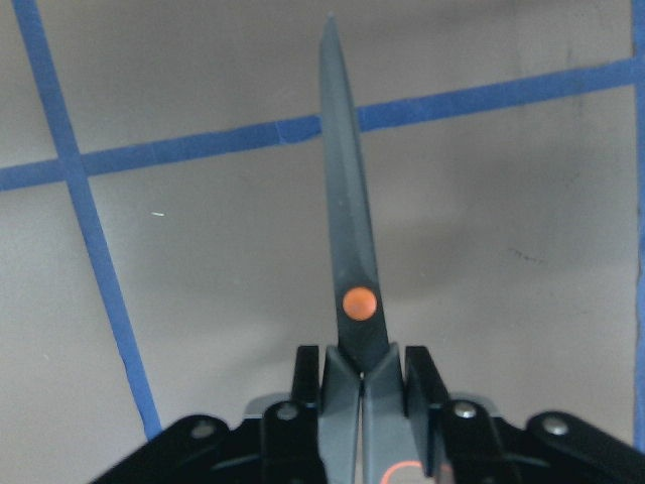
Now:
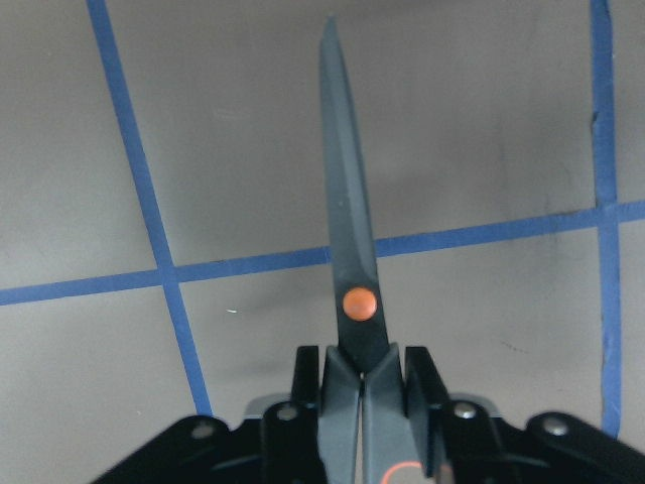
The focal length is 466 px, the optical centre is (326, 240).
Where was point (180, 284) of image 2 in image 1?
[90, 179]
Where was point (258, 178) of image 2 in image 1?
[186, 25]
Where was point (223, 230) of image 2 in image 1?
[142, 101]
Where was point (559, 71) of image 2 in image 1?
out of view
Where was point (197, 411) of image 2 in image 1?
[119, 352]
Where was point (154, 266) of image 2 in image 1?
[54, 154]
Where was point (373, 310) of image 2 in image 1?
moved
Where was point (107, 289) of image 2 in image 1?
out of view
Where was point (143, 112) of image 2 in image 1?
out of view
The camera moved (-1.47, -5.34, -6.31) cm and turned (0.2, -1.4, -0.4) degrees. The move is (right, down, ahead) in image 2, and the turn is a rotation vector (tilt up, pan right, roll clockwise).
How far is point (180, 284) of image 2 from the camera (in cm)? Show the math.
In image 1: (90, 179)
Lens distortion: small
Without the rotation = (90, 179) rotated by (-0.2, 1.4, 0.4) degrees = (105, 180)
Disparity in y = 180 - 284 = -104 px
Pixels from centre = 180 - 240 = -60 px
Depth = (focal length × move down - pixels from centre × move ahead) / disparity = (466 × (-5.34) - (-60) × (-6.31)) / (-104) = (-2488.44 - 378.6) / (-104) = -2867.04 / (-104) = 27.6 cm
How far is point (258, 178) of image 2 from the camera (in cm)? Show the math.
In image 1: (186, 25)
Lens distortion: small
Without the rotation = (186, 25) rotated by (-0.2, 1.4, 0.4) degrees = (200, 28)
Disparity in y = 28 - 178 = -150 px
Pixels from centre = 28 - 240 = -212 px
Depth = (focal length × move down - pixels from centre × move ahead) / disparity = (466 × (-5.34) - (-212) × (-6.31)) / (-150) = (-2488.44 - 1337.72) / (-150) = -3826.16 / (-150) = 25.5 cm
